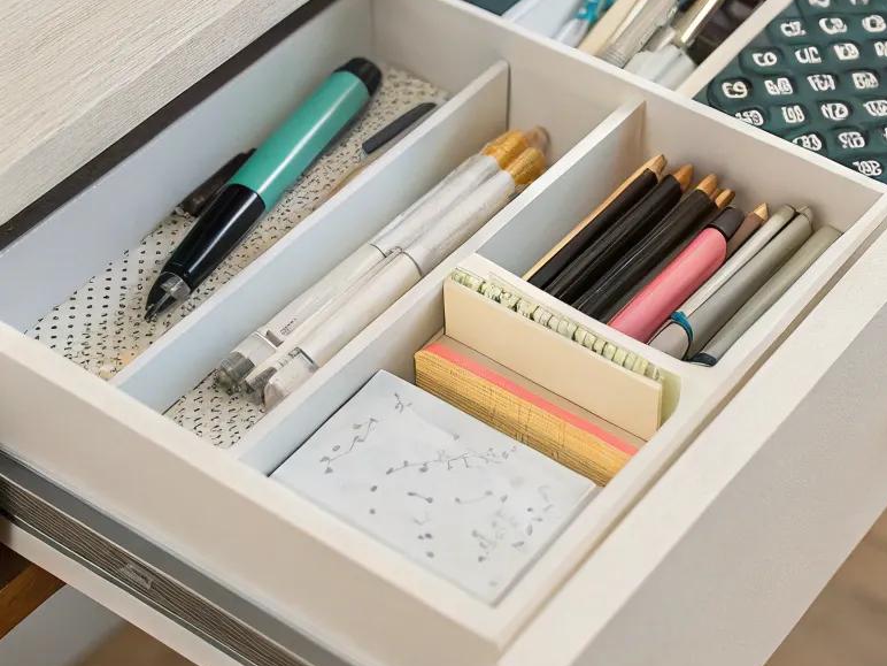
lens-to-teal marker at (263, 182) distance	1186 mm
